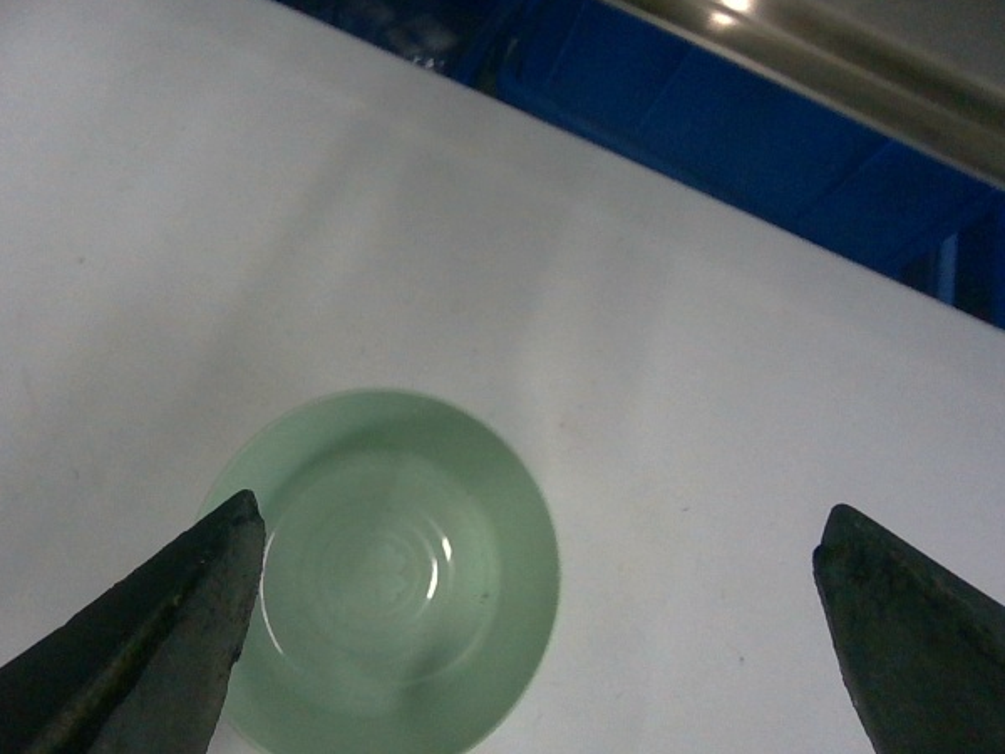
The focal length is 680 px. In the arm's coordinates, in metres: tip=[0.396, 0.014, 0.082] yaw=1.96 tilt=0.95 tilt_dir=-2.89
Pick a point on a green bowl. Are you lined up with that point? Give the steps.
Green bowl: pixel (387, 562)
Where the gripper would land if lowered straight down: (432, 605)
Gap right in the picture ≈ -0.017 m
Gap up in the picture ≈ 0.014 m
Picture right, in the arm's axes = (cos(yaw), sin(yaw)) = (cos(1.96), sin(1.96)) = (-0.379, 0.925)
Picture up, in the arm's axes = (-sin(yaw), cos(yaw)) = (-0.925, -0.379)
Move = gap right × picture right + gap up × picture up = -0.017 × (-0.379, 0.925) + 0.014 × (-0.925, -0.379) = (-0.007, -0.021) m
New position = tip + move = (0.396, 0.014) + (-0.007, -0.021) = (0.389, -0.007) m
Length of the move = √((-0.007)² + (-0.021)²) = 0.022 m
Lined up (within 0.02 m)? 0.022 ≥ 0.02, so no
